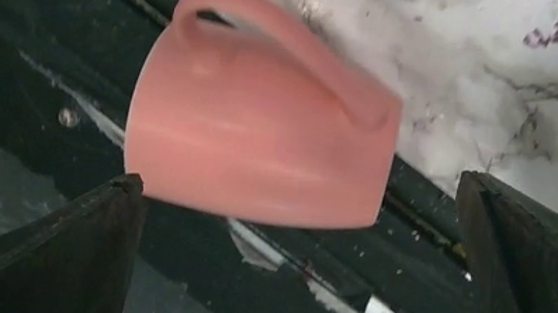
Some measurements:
The breadth of the lettered salmon mug is about 10 centimetres.
